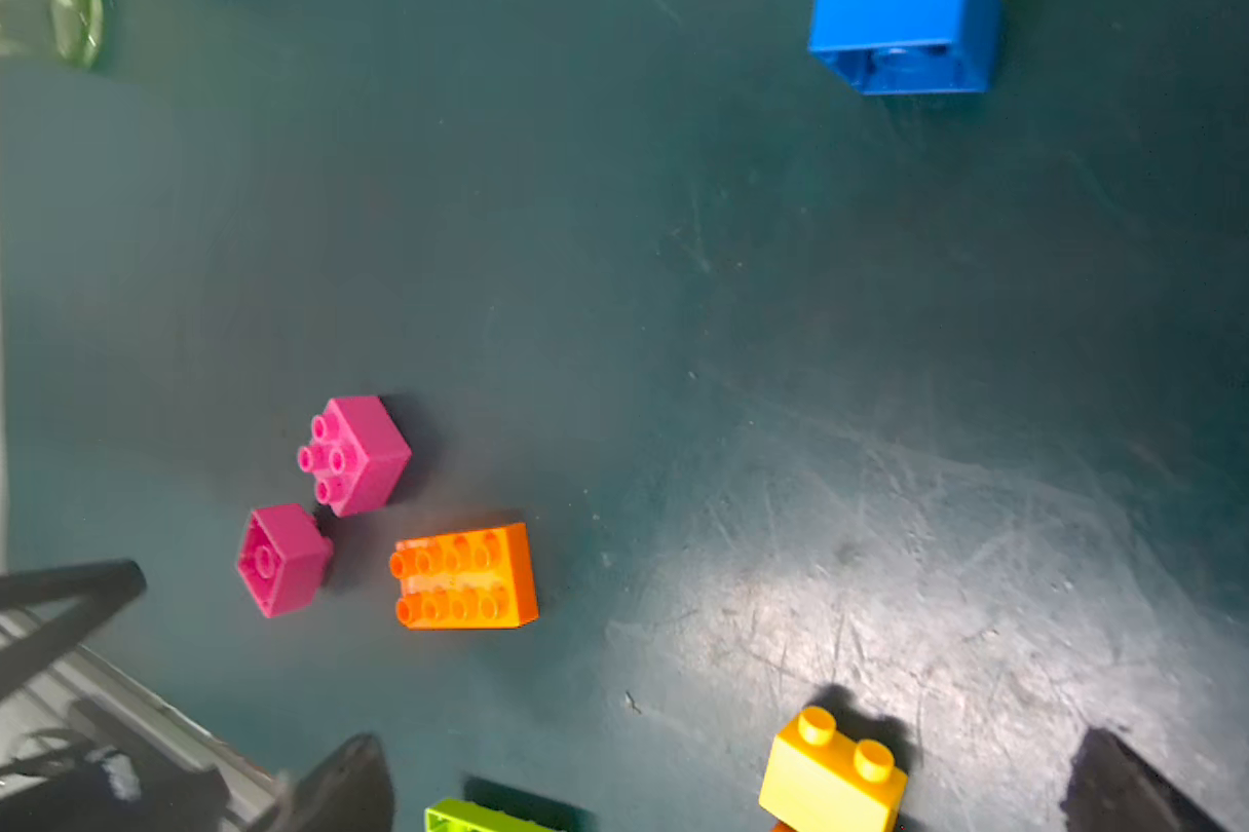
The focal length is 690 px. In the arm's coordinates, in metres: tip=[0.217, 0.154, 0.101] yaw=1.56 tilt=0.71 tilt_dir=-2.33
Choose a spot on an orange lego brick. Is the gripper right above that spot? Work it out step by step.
Orange lego brick: pixel (462, 573)
Where the gripper would land: (923, 598)
Gap right in the image ~ -0.162 m
Gap up in the image ~ -0.015 m (as if seen from straight overhead; perspective puts the point's pixel above the landing spot)
Image right, in the arm's axes = (cos(yaw), sin(yaw)) = (cos(1.56), sin(1.56)) = (0.011, 1.000)
Image up, in the arm's axes = (-sin(yaw), cos(yaw)) = (-1.000, 0.011)
Move = gap right * image right + gap up * image up = -0.162 * (0.011, 1.000) + (-0.015) * (-1.000, 0.011) = (0.013, -0.162) m
Target = tip + move = (0.217, 0.154) + (0.013, -0.162) = (0.230, -0.008) m
Length of the move = sqrt(0.013**2 + (-0.162)**2) = 0.163 m
Lined up (within 0.02 m)? 0.163 >= 0.02, so no
